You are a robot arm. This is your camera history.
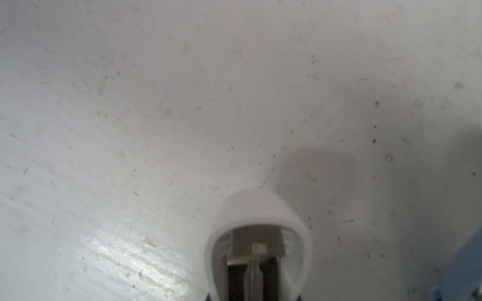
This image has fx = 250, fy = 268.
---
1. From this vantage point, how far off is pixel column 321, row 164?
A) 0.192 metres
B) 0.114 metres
B
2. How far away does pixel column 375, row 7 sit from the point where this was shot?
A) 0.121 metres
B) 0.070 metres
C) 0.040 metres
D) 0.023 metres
A
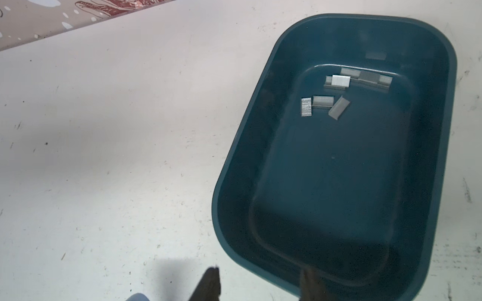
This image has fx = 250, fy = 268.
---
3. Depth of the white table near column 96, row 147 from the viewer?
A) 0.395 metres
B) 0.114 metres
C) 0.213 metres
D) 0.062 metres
A
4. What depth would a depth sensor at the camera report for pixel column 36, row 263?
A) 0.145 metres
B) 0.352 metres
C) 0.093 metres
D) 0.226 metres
B
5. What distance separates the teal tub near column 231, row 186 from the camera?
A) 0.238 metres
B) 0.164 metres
A
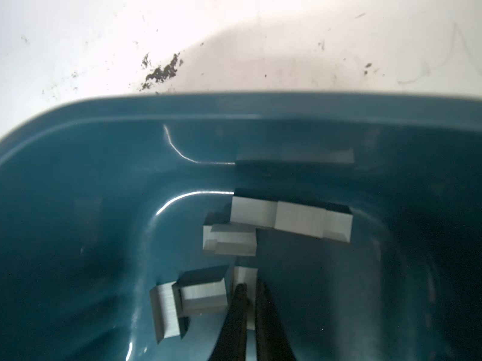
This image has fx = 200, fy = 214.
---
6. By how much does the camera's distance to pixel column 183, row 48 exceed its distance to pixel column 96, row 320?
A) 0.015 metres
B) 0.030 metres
B
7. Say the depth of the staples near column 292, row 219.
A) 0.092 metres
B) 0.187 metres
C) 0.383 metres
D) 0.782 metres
A
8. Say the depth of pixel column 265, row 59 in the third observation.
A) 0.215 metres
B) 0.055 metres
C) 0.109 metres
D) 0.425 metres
C
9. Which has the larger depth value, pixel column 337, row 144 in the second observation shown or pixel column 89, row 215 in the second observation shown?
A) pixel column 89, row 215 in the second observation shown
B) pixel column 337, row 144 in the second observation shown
A
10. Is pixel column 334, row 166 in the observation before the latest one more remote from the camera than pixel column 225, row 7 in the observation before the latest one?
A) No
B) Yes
A
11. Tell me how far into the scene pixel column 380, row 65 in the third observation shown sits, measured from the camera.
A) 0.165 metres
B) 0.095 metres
B
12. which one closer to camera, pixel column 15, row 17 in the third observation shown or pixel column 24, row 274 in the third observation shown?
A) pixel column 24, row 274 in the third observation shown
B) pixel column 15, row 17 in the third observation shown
A
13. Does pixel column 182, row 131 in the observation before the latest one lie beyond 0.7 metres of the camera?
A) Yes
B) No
B
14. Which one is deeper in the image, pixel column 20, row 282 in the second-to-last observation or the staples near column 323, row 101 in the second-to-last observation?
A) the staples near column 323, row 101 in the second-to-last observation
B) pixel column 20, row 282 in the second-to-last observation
B
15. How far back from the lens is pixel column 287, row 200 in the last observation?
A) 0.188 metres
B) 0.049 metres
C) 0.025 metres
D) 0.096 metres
D
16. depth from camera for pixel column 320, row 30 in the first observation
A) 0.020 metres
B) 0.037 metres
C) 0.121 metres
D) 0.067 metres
C
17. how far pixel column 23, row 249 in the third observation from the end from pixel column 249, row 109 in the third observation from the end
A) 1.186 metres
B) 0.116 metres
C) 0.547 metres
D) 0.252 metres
B
